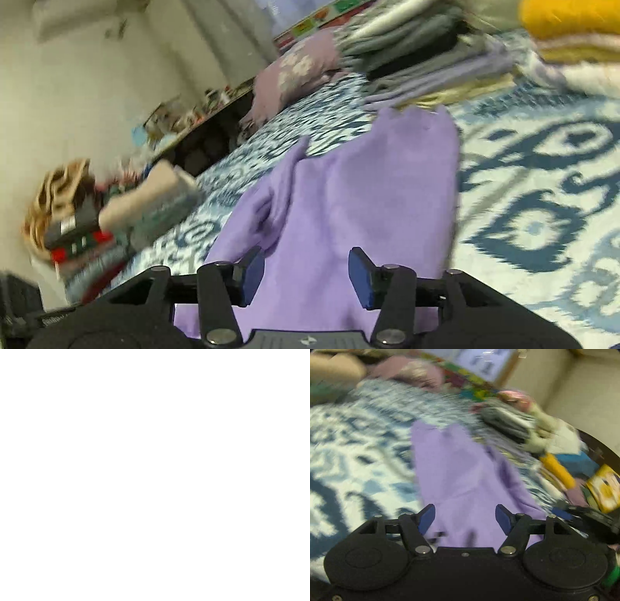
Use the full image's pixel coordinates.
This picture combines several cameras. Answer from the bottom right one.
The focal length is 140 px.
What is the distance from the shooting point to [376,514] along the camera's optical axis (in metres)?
0.141

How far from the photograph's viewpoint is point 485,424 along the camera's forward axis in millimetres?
555

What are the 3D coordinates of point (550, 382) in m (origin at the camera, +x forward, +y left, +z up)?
(1.539, -1.219, 1.319)

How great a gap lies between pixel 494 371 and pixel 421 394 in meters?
1.200

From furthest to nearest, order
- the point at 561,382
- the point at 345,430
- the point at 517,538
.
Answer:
the point at 561,382, the point at 345,430, the point at 517,538

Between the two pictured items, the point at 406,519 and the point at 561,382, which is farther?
the point at 561,382

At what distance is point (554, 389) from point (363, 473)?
2383mm

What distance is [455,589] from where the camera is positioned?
38 millimetres

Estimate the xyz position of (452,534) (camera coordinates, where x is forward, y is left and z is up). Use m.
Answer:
(0.173, 0.017, -0.078)

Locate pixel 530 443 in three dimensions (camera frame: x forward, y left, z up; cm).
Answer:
(94.6, -45.8, 21.2)

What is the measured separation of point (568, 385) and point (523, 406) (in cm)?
145.4

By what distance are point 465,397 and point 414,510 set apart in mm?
1746

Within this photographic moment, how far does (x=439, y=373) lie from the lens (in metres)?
1.101

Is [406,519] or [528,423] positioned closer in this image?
[406,519]

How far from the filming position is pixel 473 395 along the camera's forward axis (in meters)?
1.609

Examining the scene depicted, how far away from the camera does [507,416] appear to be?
0.529 metres

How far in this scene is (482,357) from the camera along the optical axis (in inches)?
53.47

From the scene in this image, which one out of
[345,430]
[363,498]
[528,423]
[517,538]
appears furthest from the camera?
[528,423]

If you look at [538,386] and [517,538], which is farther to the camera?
[538,386]

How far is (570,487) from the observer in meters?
0.511

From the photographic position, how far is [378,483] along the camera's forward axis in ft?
0.575

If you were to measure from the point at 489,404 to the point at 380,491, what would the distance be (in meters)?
0.507

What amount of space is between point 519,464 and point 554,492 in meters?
0.208
